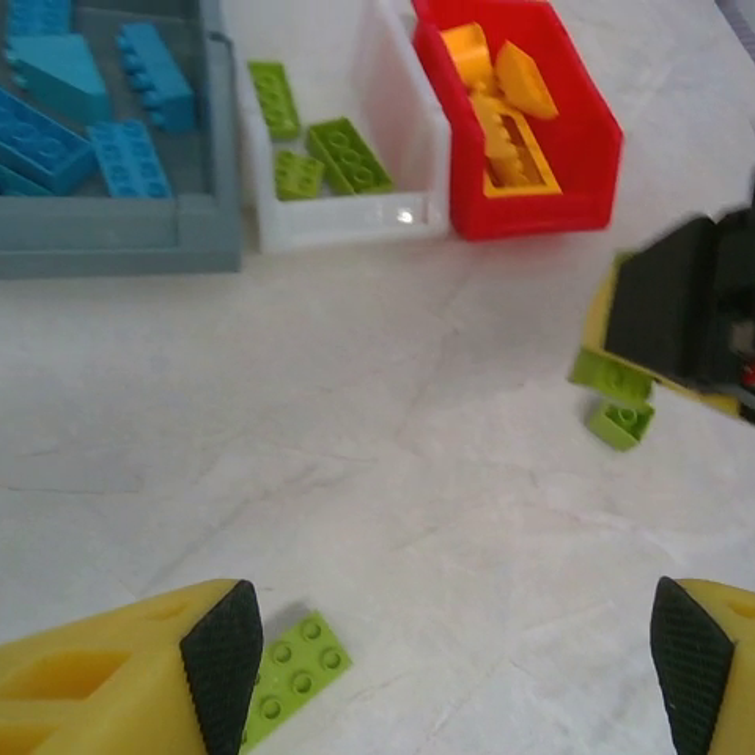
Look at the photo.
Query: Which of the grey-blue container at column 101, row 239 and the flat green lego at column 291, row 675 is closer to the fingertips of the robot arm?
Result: The flat green lego.
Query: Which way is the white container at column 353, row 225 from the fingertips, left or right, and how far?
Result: 6.0 cm to the left.
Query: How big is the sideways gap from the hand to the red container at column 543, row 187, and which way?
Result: 6.6 cm to the right.
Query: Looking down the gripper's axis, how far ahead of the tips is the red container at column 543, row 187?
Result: ~39.1 cm.
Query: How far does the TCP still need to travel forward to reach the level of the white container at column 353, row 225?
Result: ~31.0 cm.
